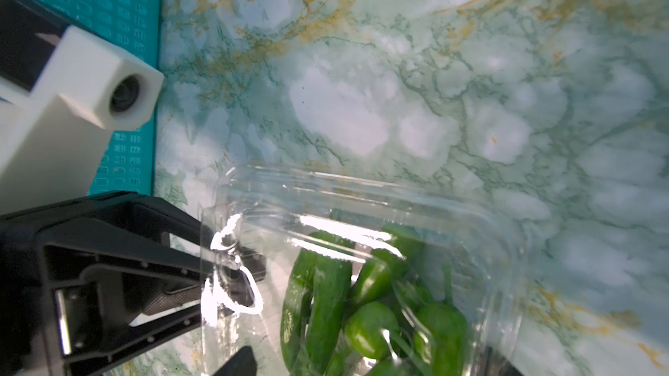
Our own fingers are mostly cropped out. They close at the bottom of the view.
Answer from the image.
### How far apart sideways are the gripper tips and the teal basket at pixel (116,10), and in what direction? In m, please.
The off-center distance of the teal basket at pixel (116,10) from the gripper centerline is 0.222 metres left.

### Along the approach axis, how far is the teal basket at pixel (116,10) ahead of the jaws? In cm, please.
Measured along the approach axis, the fingertips are short of the teal basket at pixel (116,10) by 22.3 centimetres.

